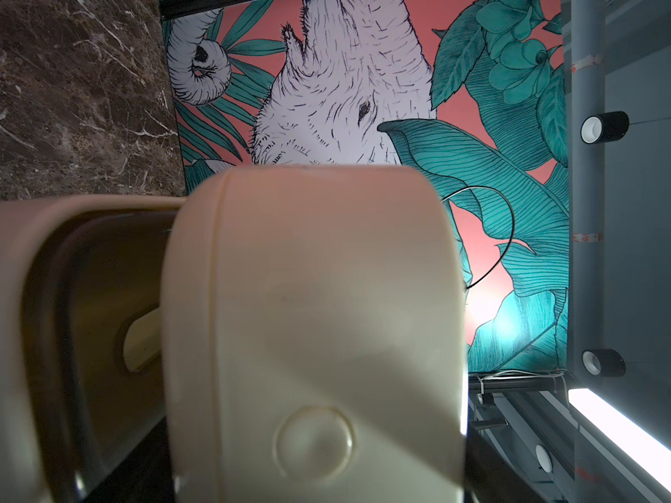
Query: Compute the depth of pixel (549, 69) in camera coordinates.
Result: approximately 68.6 cm
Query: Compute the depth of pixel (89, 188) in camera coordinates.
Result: approximately 40.9 cm
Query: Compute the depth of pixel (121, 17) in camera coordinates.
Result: approximately 50.8 cm
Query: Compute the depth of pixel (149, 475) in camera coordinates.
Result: approximately 6.1 cm
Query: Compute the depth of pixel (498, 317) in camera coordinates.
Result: approximately 79.5 cm
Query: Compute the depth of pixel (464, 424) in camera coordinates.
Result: approximately 6.6 cm
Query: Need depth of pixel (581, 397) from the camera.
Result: approximately 70.4 cm
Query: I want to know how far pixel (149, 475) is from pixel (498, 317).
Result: approximately 87.9 cm
